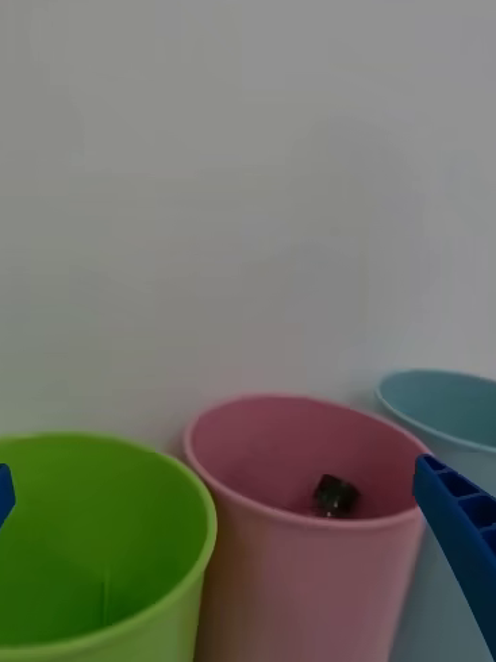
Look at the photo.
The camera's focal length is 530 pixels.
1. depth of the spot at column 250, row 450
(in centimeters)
40
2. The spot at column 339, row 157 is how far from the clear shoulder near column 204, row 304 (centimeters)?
not visible
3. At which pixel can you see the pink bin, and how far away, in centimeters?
column 300, row 592, 29 centimetres
